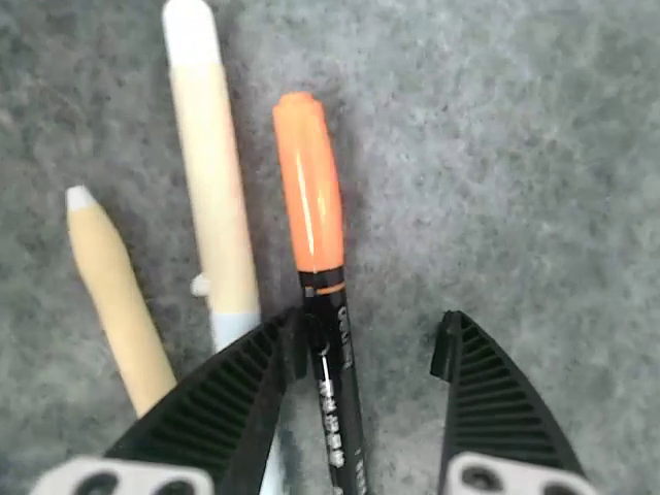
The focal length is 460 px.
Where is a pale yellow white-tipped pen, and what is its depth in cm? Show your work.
Location: (104, 279)
Endpoints: (95, 306), (139, 288)
Apparent size = sqrt((139 - 95)^2 + (306 - 288)^2) = 48 px
True size ≈ 1.1 cm
Distance = focal length * true size / apparent size = 460 * 1.1 / 48 = 10.5 cm
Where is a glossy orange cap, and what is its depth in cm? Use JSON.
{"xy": [310, 206], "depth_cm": 10.8}
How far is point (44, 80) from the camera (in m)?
0.113
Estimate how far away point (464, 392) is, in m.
0.095
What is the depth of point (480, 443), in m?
0.083
